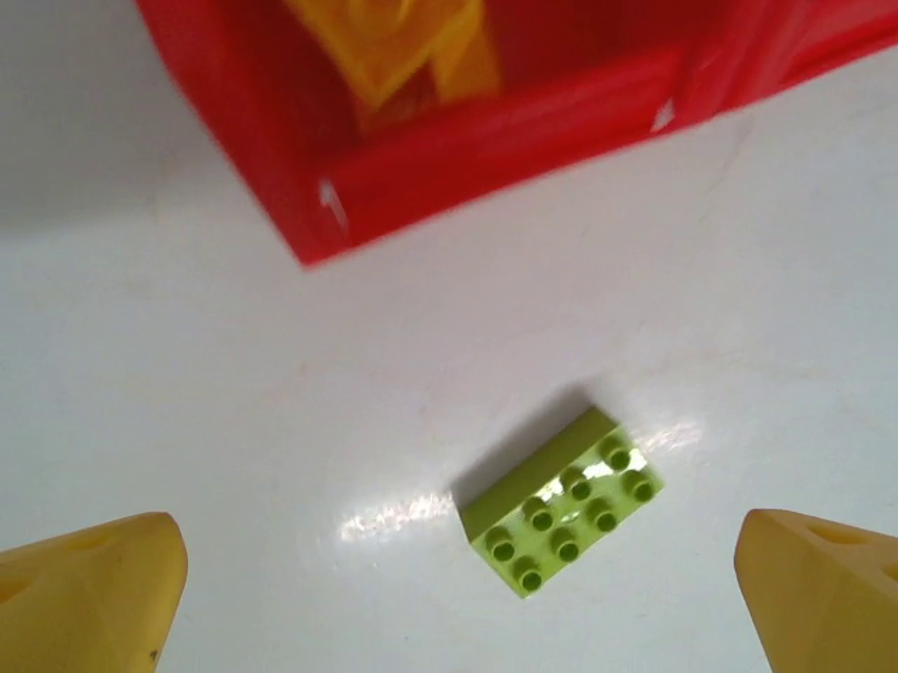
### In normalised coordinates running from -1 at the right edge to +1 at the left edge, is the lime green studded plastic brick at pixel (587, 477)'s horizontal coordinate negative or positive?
negative

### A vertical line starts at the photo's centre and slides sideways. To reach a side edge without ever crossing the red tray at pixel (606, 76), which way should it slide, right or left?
left

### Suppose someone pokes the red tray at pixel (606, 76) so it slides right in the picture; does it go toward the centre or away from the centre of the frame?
away from the centre

